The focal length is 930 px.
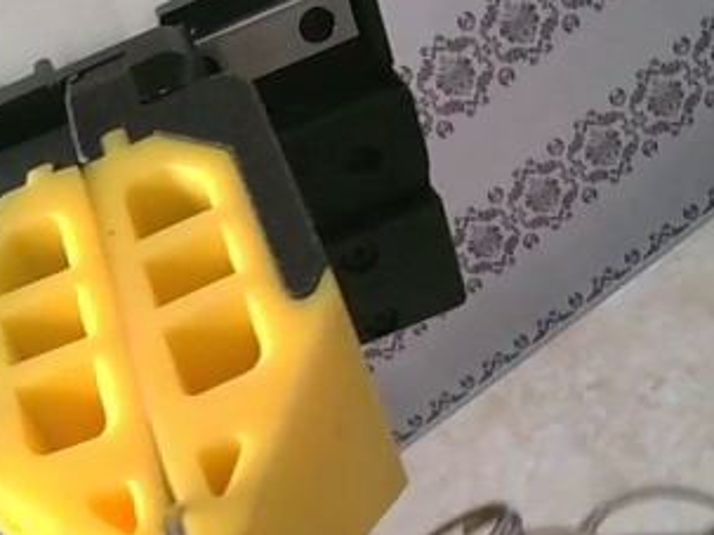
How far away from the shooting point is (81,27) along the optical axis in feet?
0.507

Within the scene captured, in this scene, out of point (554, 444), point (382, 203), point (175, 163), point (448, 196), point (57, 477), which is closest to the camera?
point (57, 477)

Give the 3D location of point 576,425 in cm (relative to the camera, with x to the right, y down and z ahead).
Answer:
(15.9, 11.7, 70.3)

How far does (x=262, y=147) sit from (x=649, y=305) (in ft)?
2.200

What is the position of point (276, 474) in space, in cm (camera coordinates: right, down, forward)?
(-0.8, 2.2, 9.5)

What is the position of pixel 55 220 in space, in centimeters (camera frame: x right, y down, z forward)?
(-3.9, -0.6, 11.8)

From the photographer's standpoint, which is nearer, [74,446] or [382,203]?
[74,446]

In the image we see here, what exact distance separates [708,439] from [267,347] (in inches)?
22.95

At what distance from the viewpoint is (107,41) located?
0.519 feet

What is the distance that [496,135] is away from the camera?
0.775 m

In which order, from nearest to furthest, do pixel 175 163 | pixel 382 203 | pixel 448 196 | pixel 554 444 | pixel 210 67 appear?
pixel 175 163, pixel 210 67, pixel 382 203, pixel 554 444, pixel 448 196

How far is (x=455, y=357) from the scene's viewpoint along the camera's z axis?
0.857 meters

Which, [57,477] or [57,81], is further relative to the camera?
[57,81]

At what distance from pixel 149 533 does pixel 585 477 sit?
609 mm

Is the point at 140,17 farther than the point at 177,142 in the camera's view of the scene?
Yes

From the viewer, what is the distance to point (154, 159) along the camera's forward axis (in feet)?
0.396

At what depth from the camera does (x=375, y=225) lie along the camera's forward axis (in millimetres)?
167

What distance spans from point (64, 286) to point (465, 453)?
2.192 feet

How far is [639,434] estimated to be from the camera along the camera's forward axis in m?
0.661

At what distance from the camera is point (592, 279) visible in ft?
2.807

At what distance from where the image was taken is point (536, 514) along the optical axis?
663 millimetres

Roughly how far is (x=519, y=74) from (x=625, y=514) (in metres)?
0.344

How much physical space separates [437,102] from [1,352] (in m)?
0.665
